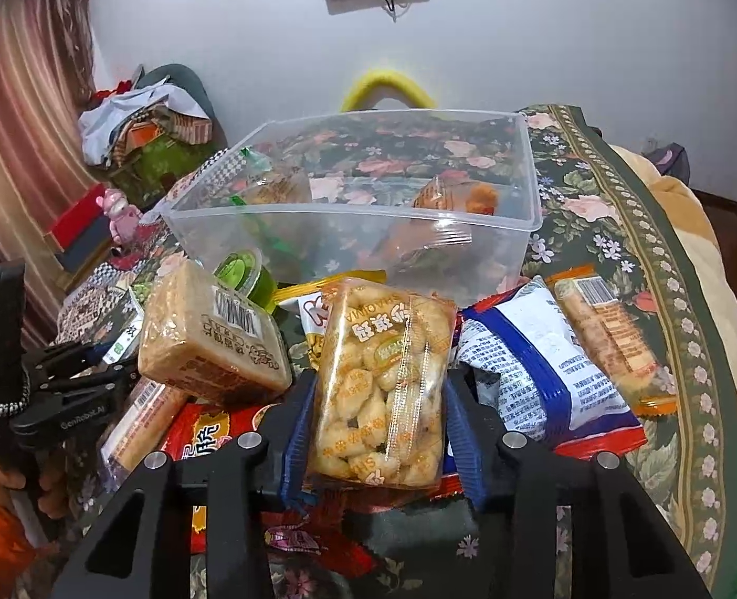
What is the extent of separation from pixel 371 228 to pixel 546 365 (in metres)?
0.105

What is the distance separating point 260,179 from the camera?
0.225m

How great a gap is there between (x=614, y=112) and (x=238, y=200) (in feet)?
5.101

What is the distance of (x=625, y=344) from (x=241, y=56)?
1.705m

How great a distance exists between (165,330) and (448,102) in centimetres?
140.9

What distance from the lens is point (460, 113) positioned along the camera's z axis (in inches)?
9.02

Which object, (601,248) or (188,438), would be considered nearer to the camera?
(188,438)

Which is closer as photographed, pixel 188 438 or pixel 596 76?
pixel 188 438

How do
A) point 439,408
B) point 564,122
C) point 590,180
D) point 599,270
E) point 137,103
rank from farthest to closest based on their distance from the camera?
point 137,103, point 564,122, point 590,180, point 599,270, point 439,408

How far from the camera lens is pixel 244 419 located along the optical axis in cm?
13.8

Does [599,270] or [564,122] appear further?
[564,122]

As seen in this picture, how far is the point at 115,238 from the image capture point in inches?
32.18

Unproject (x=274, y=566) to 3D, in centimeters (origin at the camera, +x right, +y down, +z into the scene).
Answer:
(-4.4, 12.0, 10.5)

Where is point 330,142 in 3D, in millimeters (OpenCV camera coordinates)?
(-38, -153, 290)

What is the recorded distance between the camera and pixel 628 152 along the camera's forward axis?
0.299 metres

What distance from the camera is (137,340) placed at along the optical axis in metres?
0.193

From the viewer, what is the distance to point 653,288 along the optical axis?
15.8cm

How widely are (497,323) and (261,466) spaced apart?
101 millimetres

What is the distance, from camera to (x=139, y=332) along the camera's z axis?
0.651 ft

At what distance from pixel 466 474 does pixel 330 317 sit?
72 millimetres

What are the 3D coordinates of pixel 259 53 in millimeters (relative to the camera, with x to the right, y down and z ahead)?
(-512, -1126, 1111)

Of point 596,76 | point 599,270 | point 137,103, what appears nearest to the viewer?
point 599,270

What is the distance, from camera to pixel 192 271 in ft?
0.453
